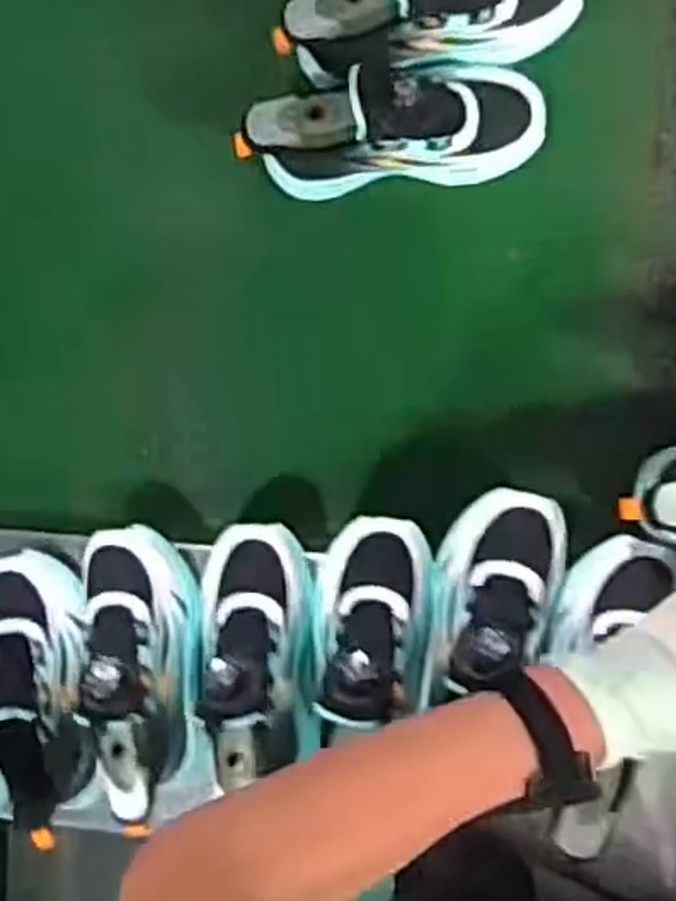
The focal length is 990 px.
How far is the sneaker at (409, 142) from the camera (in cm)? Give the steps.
Edges: (233, 144), (546, 112)
Real size parallel to the image plane ≈ 22.1 cm
Size in pixels = √((546 − 233)² + (144 − 112)²) = 315 px
Distance = focal length × real size ÷ size in pixels = 990 × 22.1 ÷ 315 = 69.5 cm
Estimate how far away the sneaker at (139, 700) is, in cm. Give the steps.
Edges: (143, 525), (134, 835)
Real size parallel to the image plane ≈ 22.3 cm
Size in pixels = √((143 − 134)² + (835 − 525)²) = 310 px
Distance = focal length × real size ÷ size in pixels = 990 × 22.3 ÷ 310 = 71.2 cm
